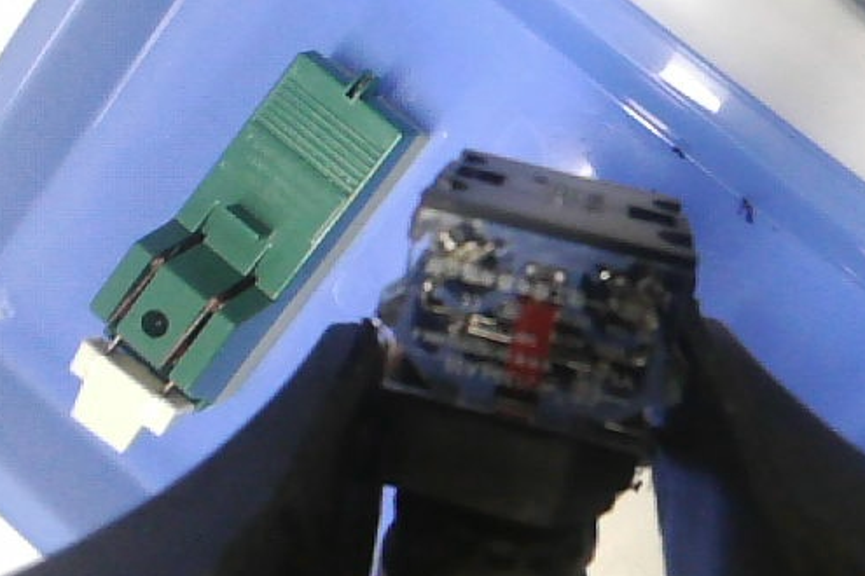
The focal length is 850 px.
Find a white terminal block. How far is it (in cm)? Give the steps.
Location: (123, 400)
Edge pixels: (72, 365), (164, 432)
Span in the image = sqrt((164 - 72)^2 + (432 - 365)^2) = 114 px
Physical span: about 3.5 cm
Distance = focal length * physical span / span in the image = 850 * 3.5 / 114 = 26.1 cm
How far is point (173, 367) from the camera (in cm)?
25.9
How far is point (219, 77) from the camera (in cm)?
29.9
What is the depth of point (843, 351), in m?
0.271
